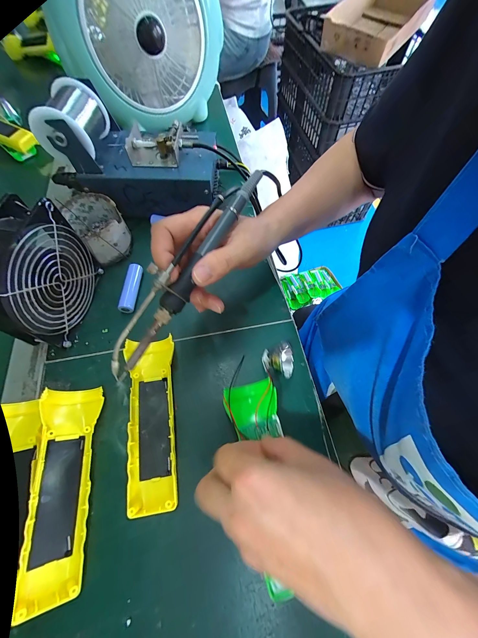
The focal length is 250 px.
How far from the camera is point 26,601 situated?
0.616 feet

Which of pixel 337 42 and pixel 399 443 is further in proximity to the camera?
pixel 337 42

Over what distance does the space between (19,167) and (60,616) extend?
65.0cm

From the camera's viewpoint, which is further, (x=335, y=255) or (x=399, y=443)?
(x=335, y=255)

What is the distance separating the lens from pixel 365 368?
0.202 meters

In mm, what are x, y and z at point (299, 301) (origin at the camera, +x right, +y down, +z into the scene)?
(256, -73, 1036)

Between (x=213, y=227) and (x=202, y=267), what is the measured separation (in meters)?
0.040

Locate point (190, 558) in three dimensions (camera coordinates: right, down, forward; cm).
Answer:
(-4.2, 20.8, 21.4)

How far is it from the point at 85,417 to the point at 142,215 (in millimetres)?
285

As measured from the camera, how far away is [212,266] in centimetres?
19.6

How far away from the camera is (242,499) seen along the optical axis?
5.70 inches

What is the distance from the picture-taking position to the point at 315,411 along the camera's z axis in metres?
0.263

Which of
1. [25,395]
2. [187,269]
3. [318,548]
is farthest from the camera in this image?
[25,395]

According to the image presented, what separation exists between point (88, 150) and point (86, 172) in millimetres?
32

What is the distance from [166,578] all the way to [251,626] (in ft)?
0.249

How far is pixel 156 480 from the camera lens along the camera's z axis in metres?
0.232

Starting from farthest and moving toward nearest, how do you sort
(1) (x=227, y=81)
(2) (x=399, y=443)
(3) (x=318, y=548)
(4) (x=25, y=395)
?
(1) (x=227, y=81) → (4) (x=25, y=395) → (2) (x=399, y=443) → (3) (x=318, y=548)

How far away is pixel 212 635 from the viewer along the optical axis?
7.60 inches

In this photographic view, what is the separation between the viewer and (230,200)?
20.8 centimetres

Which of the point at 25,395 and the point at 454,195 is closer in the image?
the point at 454,195

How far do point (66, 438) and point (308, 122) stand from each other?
1.320m

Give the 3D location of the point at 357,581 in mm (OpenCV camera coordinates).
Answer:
(55, 120, 113)

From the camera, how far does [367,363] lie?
0.199 metres
